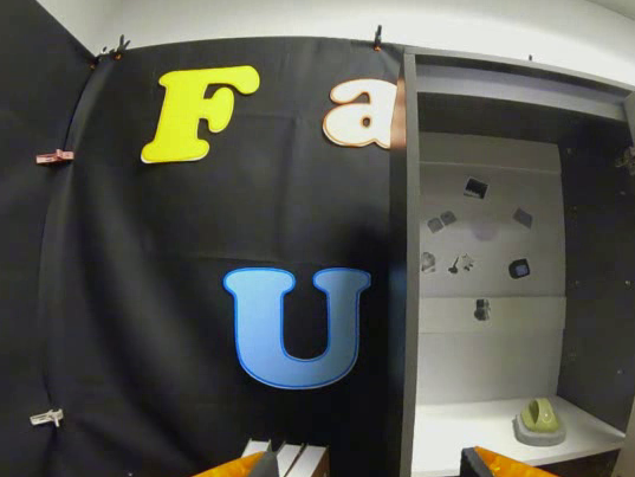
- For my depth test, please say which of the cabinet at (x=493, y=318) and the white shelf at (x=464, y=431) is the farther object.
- the cabinet
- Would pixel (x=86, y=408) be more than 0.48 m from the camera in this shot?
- yes
